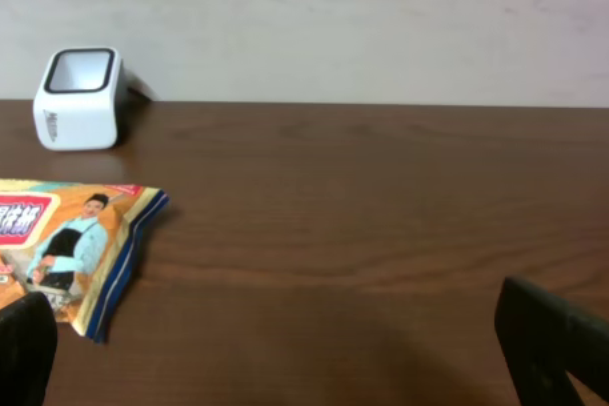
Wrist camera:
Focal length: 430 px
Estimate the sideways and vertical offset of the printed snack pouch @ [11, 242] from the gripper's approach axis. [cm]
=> left by 17.9 centimeters and down by 10.0 centimeters
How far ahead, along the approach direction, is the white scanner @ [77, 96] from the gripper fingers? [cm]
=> 38.4 centimeters
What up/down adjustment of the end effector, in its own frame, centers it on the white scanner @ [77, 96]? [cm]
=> down by 5.2 centimeters
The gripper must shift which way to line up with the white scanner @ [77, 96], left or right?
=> left
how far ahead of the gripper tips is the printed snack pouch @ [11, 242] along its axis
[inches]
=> 7.0 inches
